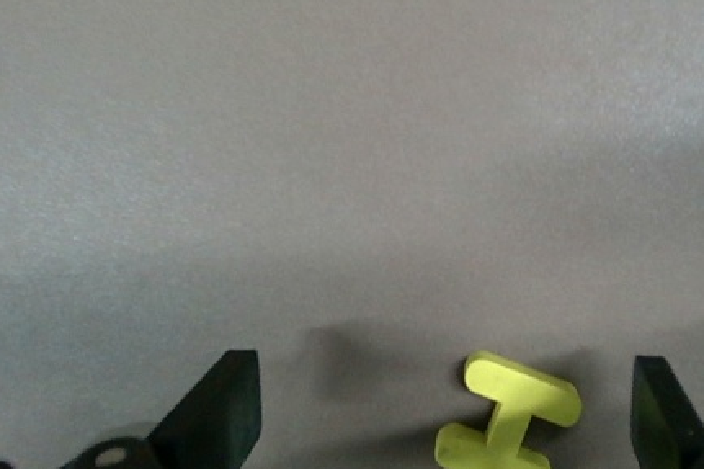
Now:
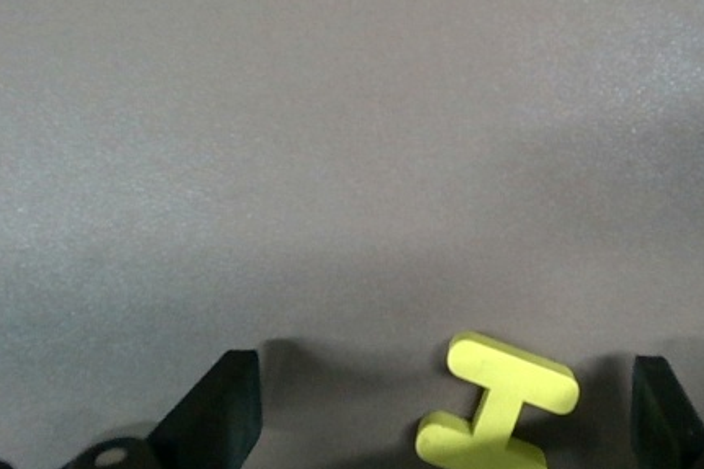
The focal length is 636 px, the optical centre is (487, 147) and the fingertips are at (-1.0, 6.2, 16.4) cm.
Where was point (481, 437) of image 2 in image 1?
[493, 447]
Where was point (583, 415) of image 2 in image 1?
[582, 423]
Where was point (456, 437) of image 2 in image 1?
[471, 446]
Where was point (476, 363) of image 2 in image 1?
[490, 380]
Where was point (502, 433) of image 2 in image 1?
[513, 444]
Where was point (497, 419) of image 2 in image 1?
[508, 431]
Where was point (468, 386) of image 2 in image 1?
[482, 399]
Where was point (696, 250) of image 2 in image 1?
[687, 279]
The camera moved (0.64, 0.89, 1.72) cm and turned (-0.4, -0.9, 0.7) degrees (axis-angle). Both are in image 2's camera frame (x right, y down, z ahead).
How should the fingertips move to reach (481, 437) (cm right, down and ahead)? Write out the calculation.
In image 1: (493, 447)
Lens distortion: small
Corrected for the turn = (493, 447) rotated by (0.4, 0.9, -0.7) degrees = (507, 442)
Disparity in x = 507 - 481 = 26 px
Pixels from centre = 507 - 487 = 20 px
Depth = (focal length * move right - pixels from centre * move ahead) / disparity = (636 * 0.64 - 20 * 1.72) / 26 = (407.04 - 34.4) / 26 = 372.64 / 26 = 14.3 cm
Right of the camera = (x - centre x) * depth / focal length = (481 - 487) * 14.3 / 636 = -0.1 cm
Down from the camera = (y - centre y) * depth / focal length = (437 - 147) * 14.3 / 636 = 6.5 cm
From the fingertips = (right, down, depth) - fingertips = (-0.1, 6.5, 14.3) - (-1.0, 6.2, 16.4) = (0.9, 0.3, -2.1) cm
Between the fingers? yes
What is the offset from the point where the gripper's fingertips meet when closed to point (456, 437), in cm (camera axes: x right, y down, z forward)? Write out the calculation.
In image 1: (471, 446)
Lens distortion: small
Corrected for the turn = (471, 446) rotated by (0.4, 0.9, -0.7) degrees = (485, 441)
Disparity in x = 485 - 456 = 29 px
Pixels from centre = 485 - 487 = -2 px
Depth = (focal length * move right - pixels from centre * move ahead) / disparity = (636 * 0.64 - (-2) * 1.72) / 29 = (407.04 - (-3.44)) / 29 = 410.48 / 29 = 14.2 cm
Right of the camera = (x - centre x) * depth / focal length = (456 - 487) * 14.2 / 636 = -0.7 cm
Down from the camera = (y - centre y) * depth / focal length = (437 - 147) * 14.2 / 636 = 6.5 cm
From the fingertips = (right, down, depth) - fingertips = (-0.7, 6.5, 14.2) - (-1.0, 6.2, 16.4) = (0.3, 0.3, -2.2) cm
Between the fingers? yes
